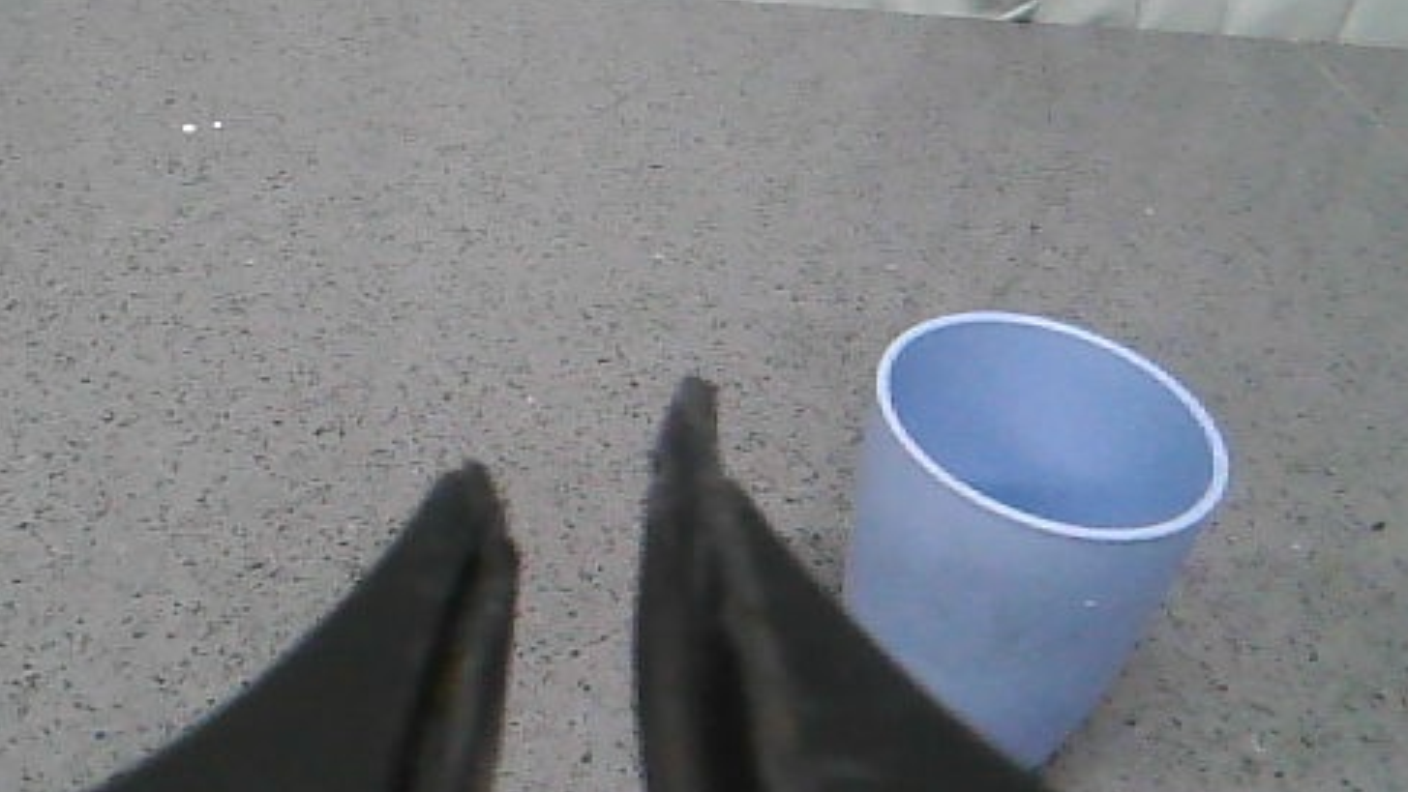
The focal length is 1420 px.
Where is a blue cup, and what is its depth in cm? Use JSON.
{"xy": [1043, 474], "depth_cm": 37.4}
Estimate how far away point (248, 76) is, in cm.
65.2
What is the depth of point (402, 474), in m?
0.443
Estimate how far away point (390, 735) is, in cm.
7.3
